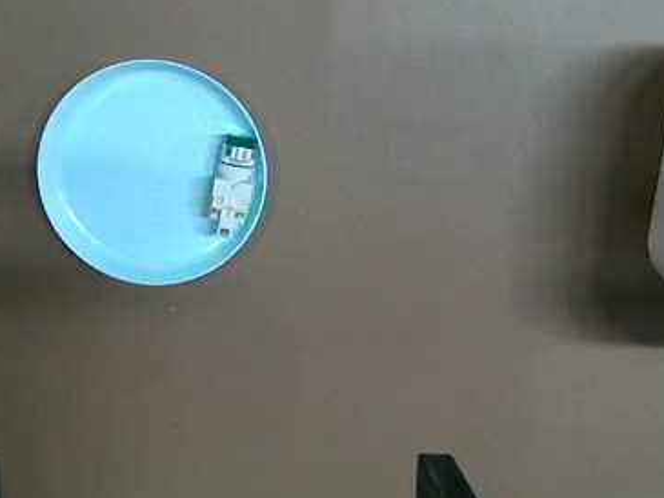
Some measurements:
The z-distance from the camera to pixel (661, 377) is 668 mm.
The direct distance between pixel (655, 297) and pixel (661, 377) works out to 77 mm.
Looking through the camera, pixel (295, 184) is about 584 mm away.
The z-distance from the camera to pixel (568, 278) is 632 mm.
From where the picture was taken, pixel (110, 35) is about 534 mm away.
